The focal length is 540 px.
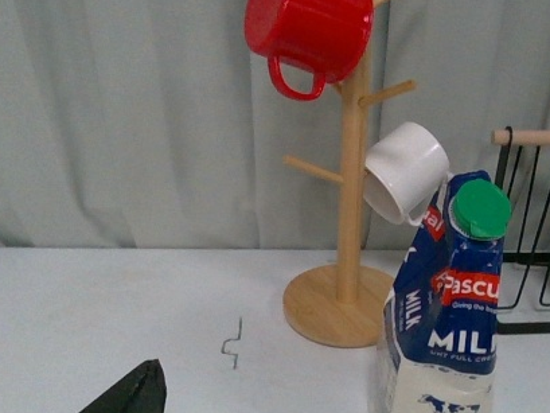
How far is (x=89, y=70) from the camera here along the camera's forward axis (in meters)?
0.524

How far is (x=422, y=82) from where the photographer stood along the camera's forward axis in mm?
500

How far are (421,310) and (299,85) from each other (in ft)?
0.746

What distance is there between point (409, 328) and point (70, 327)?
34.6 centimetres

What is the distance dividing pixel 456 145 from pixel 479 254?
0.948 feet

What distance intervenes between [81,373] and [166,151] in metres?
0.226

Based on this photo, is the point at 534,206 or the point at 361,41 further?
the point at 534,206

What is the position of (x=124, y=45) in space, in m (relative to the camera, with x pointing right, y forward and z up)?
(-0.131, 0.500, 0.141)

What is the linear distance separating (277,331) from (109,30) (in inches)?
12.05

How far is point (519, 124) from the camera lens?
1.750 ft

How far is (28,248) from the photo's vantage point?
0.657 metres

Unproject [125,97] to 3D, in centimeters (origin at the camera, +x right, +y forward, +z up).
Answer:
(-13.8, 52.6, 10.1)

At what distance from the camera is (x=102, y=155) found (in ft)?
1.878

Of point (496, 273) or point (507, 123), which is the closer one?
point (496, 273)

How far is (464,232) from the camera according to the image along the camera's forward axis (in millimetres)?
275

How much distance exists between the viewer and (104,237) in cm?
64.1

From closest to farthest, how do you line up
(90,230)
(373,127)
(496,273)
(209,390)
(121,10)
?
(496,273)
(209,390)
(121,10)
(373,127)
(90,230)

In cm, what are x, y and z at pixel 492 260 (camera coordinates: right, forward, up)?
(11.5, 27.3, -2.8)

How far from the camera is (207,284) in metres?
0.577

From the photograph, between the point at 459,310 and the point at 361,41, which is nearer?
the point at 459,310

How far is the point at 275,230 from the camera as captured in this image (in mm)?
614

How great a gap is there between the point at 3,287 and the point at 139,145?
0.212 m

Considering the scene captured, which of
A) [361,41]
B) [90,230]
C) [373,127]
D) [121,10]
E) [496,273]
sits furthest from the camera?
[90,230]
